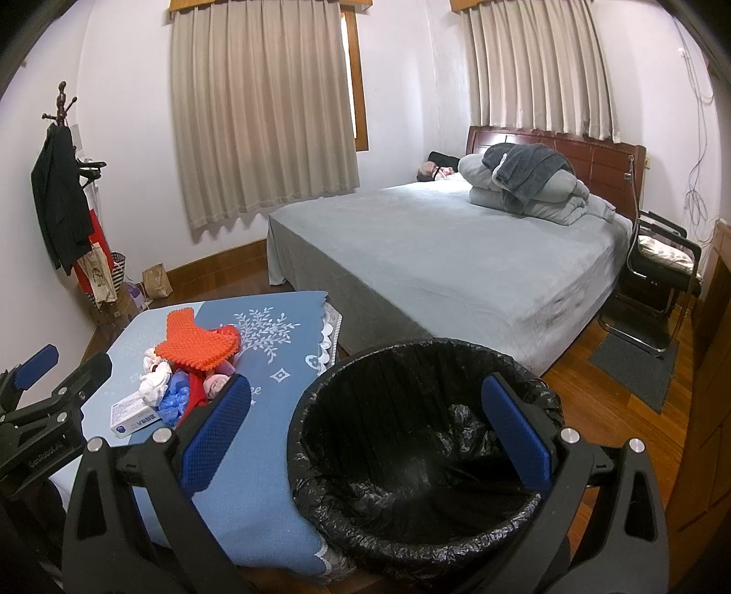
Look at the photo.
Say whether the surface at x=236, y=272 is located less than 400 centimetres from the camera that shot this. yes
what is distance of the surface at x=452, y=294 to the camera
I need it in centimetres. 66.1 centimetres
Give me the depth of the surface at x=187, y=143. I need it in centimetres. 156.4 centimetres
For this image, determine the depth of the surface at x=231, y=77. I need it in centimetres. 145.1 centimetres
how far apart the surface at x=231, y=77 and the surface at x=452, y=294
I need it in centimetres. 225.6 centimetres
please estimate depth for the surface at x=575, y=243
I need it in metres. 0.925 metres
